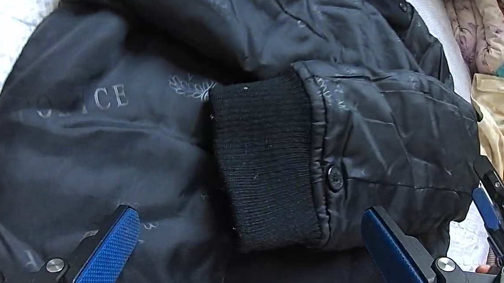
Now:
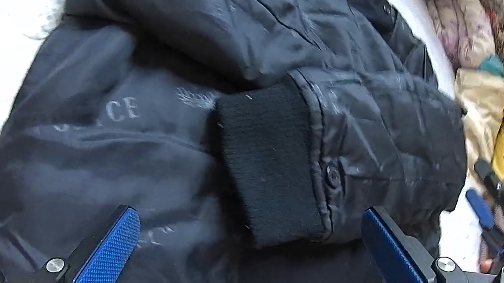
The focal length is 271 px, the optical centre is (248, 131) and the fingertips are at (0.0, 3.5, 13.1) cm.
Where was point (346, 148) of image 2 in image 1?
[350, 148]
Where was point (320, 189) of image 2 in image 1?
[320, 191]
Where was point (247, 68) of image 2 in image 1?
[246, 58]
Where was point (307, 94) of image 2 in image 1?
[310, 88]
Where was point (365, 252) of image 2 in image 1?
[366, 259]
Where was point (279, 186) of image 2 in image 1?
[274, 186]
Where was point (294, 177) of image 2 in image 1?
[291, 177]
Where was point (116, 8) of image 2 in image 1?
out of view
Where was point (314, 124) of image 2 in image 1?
[316, 121]
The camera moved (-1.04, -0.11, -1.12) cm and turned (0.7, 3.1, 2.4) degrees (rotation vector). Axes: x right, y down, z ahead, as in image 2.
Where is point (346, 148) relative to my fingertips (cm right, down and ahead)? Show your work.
Same point in image 1: (350, 148)
Lens distortion: too large to triangulate
Depth by eye ≈ 17.6 cm
Right of the camera ≈ 6.6 cm
Down from the camera ≈ 1.1 cm
Offset = (right, down, depth) - fingertips = (6.6, 1.1, 17.6) - (0.0, 3.5, 13.1) = (6.6, -2.4, 4.5) cm
Between the fingers? no
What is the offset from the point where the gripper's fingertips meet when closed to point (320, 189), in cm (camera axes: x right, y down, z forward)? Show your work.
Same point in image 1: (320, 191)
Lens distortion: small
With the camera's turn undone = (320, 191) rotated by (-0.7, -3.1, -2.4) degrees = (307, 191)
Shift in x = 307 - 320 = -13 px
Pixels from centre = 307 - 248 = 59 px
Depth = (focal length · move right - pixels from centre · move ahead) / shift = (271 · (-1.04) - 59 · (-1.12)) / (-13) = (-281.84 - (-66.08)) / (-13) = -215.76 / (-13) = 16.6 cm
Right of the camera ≈ 4.6 cm
Down from the camera ≈ 3.7 cm
Offset = (right, down, depth) - fingertips = (4.6, 3.7, 16.6) - (0.0, 3.5, 13.1) = (4.6, 0.2, 3.5) cm
Between the fingers? no
